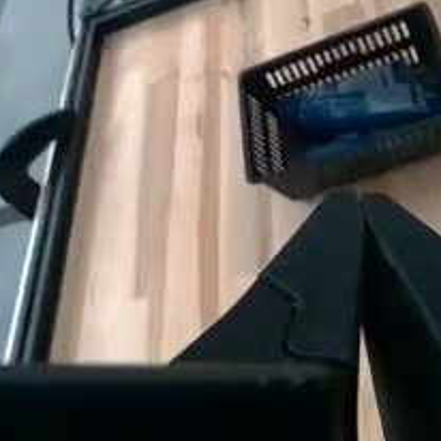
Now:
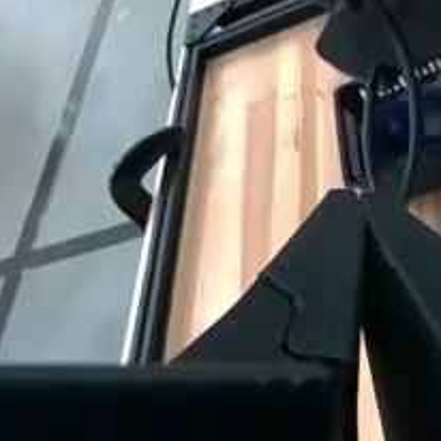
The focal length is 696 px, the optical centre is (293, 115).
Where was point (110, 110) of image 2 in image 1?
[13, 80]
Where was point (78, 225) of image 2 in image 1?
out of view
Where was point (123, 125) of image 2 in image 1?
[27, 96]
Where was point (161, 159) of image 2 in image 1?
[51, 145]
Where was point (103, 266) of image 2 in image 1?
[5, 246]
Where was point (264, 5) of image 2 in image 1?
out of view
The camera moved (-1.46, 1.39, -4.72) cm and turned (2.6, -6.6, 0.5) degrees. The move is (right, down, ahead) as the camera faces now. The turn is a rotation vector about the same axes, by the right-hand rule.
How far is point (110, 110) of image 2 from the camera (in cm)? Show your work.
In image 1: (13, 80)
Lens distortion: small
With the camera's turn undone = (13, 80) rotated by (-2.6, 6.6, -0.5) degrees = (103, 114)
Shift in x = 103 - 110 = -7 px, too small to triangulate
Depth ≈ 266.9 cm
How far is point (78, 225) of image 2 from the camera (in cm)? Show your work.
In image 1: out of view, so can't triangulate
Depth ≈ 226.5 cm
